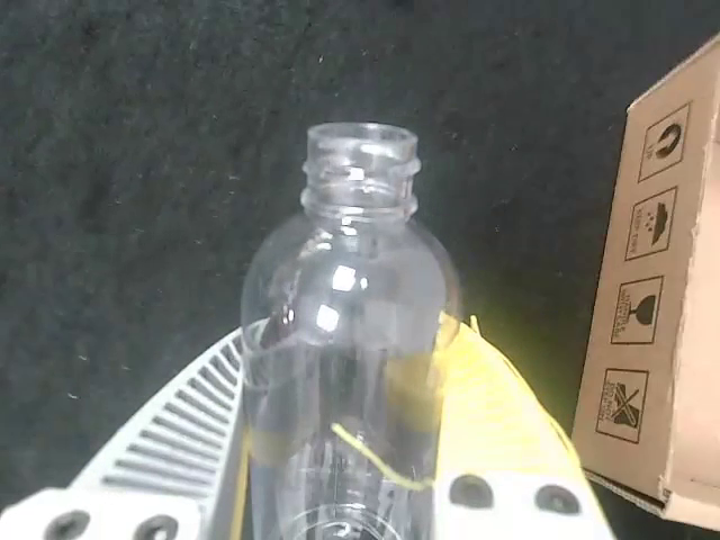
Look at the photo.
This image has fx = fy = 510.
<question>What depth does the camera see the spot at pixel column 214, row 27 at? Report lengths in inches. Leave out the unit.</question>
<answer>8.0</answer>
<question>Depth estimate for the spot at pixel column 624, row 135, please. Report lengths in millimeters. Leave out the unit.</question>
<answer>207</answer>
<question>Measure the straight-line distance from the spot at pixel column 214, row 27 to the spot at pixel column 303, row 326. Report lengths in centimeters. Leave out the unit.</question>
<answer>15.7</answer>
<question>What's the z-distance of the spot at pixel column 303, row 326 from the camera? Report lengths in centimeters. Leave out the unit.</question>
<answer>9.4</answer>
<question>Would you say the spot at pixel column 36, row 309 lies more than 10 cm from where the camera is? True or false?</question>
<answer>true</answer>
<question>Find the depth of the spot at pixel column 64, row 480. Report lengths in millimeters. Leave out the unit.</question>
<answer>171</answer>
